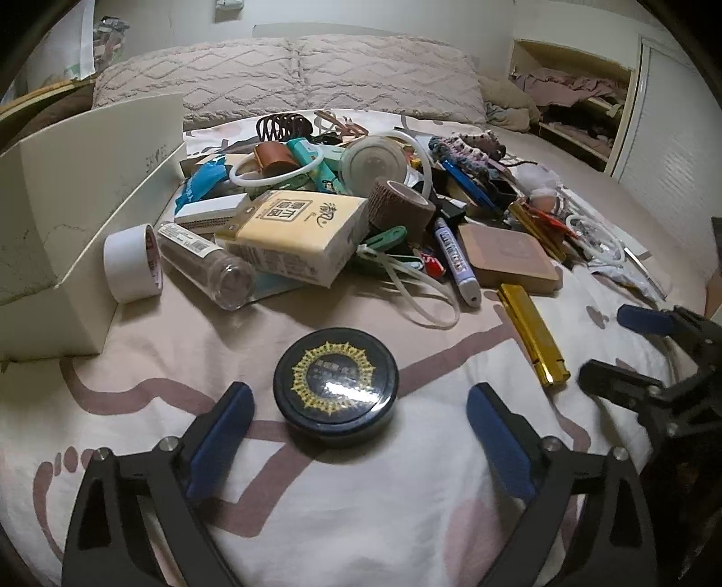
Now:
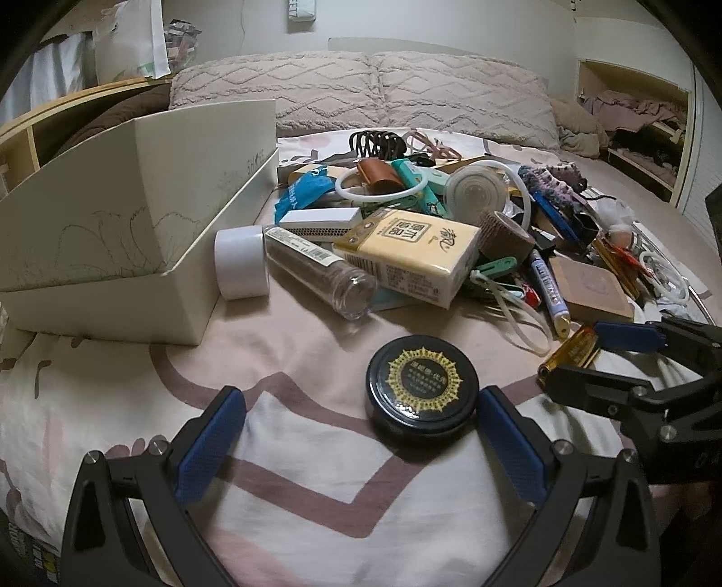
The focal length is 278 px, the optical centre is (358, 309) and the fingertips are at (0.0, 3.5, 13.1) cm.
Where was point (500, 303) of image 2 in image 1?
[392, 276]
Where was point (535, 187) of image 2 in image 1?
[446, 156]
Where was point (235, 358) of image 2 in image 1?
[130, 363]
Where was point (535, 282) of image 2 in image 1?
[440, 251]
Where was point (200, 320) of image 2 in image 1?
[99, 328]
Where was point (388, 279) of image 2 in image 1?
[267, 263]
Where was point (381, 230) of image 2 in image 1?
[260, 213]
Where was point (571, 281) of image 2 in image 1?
[484, 247]
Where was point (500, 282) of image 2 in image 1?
[393, 254]
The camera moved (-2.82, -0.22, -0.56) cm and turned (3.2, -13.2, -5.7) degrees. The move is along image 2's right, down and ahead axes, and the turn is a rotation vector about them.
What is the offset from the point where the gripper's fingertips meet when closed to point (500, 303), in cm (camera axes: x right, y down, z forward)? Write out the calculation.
Same point in image 1: (392, 276)
Lens distortion: too large to triangulate
Depth by eye ≈ 14.3 cm
Right of the camera ≈ 8.1 cm
Down from the camera ≈ -0.3 cm
From the fingertips = (right, down, depth) − fingertips = (8.1, -0.3, 14.3) − (0.0, 3.5, 13.1) = (8.1, -3.8, 1.2) cm
Between the fingers? no
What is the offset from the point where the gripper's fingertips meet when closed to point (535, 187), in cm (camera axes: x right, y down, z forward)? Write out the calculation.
Same point in image 1: (446, 156)
Lens distortion: too large to triangulate
Depth by eye ≈ 22.9 cm
Right of the camera ≈ 18.8 cm
Down from the camera ≈ -13.0 cm
From the fingertips = (right, down, depth) − fingertips = (18.8, -13.0, 22.9) − (0.0, 3.5, 13.1) = (18.8, -16.5, 9.8) cm
Between the fingers? no
